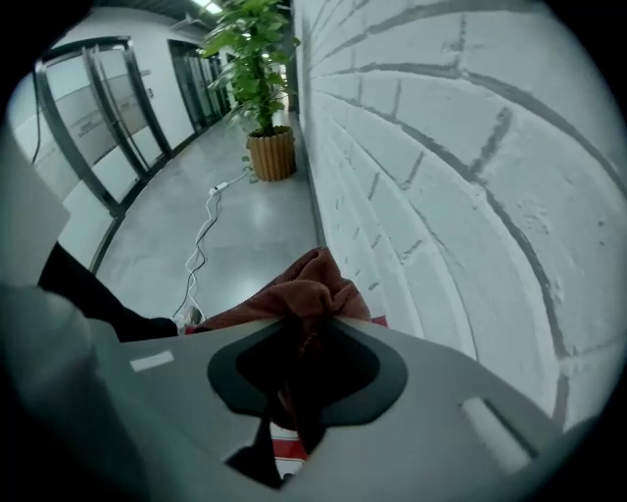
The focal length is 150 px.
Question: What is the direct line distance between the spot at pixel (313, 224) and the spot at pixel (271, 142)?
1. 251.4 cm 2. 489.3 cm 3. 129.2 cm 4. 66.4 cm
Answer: 4

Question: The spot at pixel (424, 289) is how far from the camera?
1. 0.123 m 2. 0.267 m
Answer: 1

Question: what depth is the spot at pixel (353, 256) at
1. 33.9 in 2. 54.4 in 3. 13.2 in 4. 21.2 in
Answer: 3

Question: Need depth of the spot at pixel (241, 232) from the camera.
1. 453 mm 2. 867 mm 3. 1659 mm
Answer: 2

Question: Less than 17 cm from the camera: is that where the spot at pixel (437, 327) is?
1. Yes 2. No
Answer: 1

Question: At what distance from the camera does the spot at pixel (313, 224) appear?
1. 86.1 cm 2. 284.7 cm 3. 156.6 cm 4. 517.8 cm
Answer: 1

